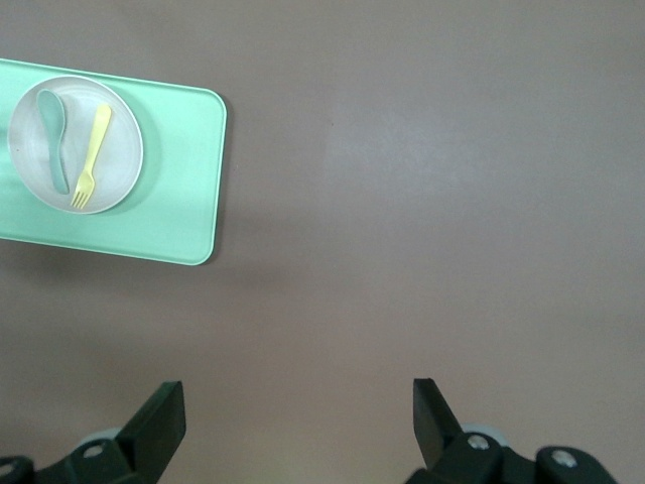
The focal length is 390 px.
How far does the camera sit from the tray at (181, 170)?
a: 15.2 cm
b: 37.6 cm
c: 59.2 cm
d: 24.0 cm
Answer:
c: 59.2 cm
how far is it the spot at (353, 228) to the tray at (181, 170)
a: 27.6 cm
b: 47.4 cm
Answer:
a: 27.6 cm
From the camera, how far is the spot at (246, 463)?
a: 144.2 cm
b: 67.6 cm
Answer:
b: 67.6 cm
